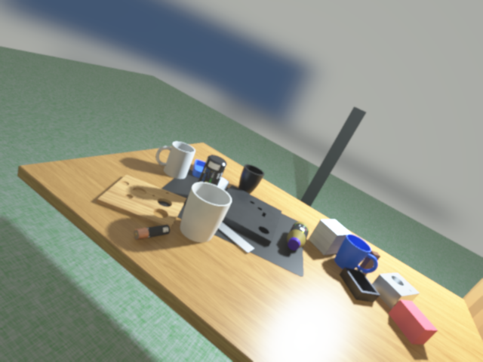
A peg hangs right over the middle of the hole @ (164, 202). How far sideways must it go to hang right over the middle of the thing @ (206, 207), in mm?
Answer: 109
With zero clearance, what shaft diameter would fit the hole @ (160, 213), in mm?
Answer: 35
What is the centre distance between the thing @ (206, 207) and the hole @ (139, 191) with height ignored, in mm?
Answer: 172
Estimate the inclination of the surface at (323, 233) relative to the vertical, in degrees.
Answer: 0
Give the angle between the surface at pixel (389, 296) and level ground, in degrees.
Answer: 90
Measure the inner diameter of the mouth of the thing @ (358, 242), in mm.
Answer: 68
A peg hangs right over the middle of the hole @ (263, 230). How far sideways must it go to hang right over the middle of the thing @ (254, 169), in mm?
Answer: 236
